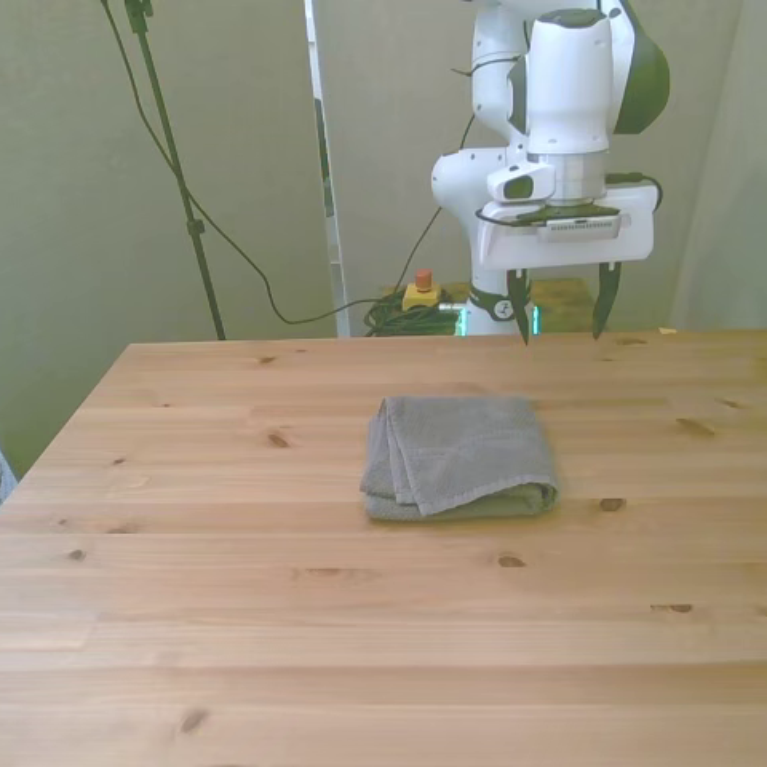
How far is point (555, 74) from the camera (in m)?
0.614
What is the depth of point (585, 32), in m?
0.598
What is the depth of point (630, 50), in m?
0.691
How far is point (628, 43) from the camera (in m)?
0.701
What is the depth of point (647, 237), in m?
0.706
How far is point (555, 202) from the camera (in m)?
0.667
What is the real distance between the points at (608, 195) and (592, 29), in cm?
16.5
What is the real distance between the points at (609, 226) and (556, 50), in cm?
19.2
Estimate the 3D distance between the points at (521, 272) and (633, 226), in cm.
13.1
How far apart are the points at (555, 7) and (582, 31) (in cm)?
25.4
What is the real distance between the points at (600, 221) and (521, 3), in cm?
33.7
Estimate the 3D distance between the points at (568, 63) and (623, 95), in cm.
12.0
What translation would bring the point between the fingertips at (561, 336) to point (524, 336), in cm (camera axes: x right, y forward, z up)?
-4.8, -1.2, -0.1
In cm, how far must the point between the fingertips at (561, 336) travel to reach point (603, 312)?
5.7
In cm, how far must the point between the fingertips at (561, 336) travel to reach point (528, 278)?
9.3
